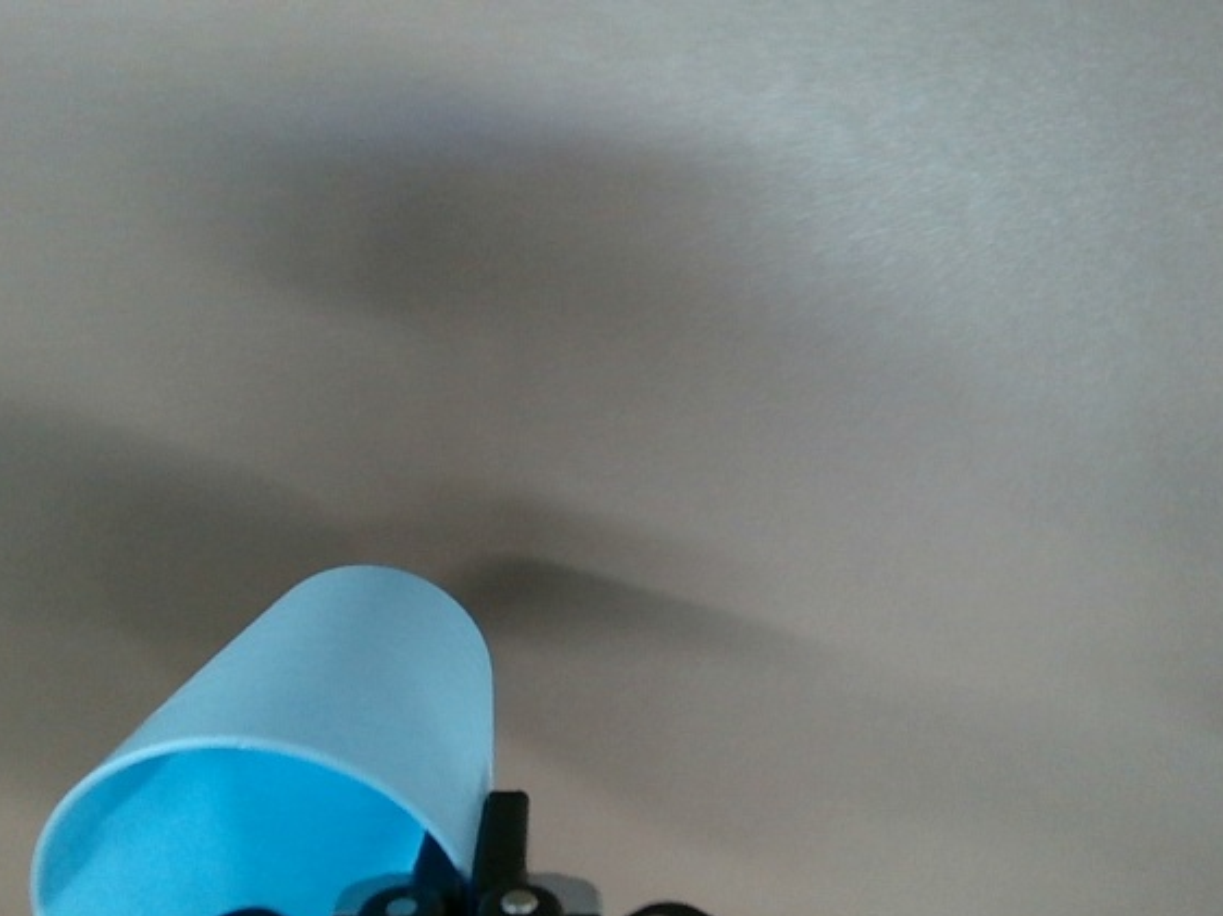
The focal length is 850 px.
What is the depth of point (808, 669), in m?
0.230
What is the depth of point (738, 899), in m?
0.264
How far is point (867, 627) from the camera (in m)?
0.223
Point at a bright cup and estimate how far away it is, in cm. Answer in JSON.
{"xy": [288, 782], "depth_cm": 19.2}
